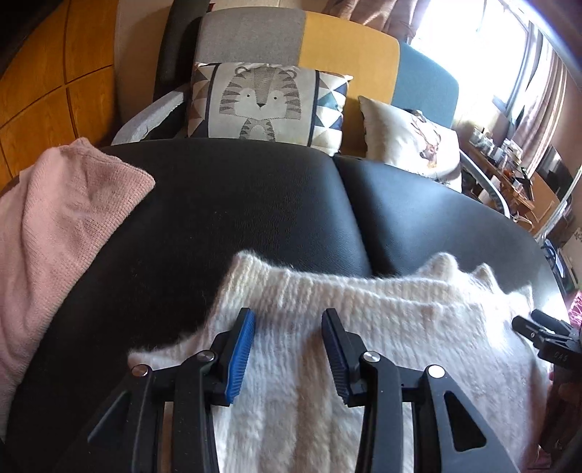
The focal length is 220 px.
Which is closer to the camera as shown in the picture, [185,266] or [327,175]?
[185,266]

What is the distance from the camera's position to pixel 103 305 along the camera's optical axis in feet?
0.423

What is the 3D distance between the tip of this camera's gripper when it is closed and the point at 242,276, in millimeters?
34

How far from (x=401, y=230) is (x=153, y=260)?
0.262 m

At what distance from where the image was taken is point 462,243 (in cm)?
25.7

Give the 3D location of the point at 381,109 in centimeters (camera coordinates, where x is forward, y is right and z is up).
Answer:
(60.6, 32.5, 50.3)

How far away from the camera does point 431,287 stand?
0.481 ft

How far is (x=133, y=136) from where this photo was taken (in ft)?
1.145

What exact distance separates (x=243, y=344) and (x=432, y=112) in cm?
109.8

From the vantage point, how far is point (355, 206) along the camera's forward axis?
0.254m

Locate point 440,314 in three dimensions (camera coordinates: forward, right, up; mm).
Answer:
(132, 112, -44)

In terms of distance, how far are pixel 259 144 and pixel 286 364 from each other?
30.2 centimetres

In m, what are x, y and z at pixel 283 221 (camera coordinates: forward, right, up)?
(0.214, -0.004, 0.032)

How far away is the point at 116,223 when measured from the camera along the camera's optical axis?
16.2 centimetres

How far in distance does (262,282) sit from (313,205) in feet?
0.437

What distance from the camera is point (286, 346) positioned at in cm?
11.1

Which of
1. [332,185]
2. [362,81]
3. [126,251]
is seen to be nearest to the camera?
[126,251]

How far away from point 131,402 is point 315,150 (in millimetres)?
361

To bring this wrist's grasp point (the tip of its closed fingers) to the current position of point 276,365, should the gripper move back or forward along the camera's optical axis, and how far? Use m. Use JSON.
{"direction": "back", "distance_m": 0.026}

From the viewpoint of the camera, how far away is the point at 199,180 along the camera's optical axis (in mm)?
232

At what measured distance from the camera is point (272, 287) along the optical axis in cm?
13.1

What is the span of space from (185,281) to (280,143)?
25.8 cm

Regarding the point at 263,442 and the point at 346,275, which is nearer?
the point at 263,442

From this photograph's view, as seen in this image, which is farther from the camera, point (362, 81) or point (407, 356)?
point (362, 81)

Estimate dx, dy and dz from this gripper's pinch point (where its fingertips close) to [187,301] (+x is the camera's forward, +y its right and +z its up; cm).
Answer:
(1.8, -7.2, 0.1)

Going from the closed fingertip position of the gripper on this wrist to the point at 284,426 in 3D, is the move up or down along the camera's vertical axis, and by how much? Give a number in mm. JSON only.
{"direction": "down", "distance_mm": 46}

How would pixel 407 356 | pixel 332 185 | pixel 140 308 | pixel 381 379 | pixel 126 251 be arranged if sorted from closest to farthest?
pixel 381 379, pixel 407 356, pixel 140 308, pixel 126 251, pixel 332 185
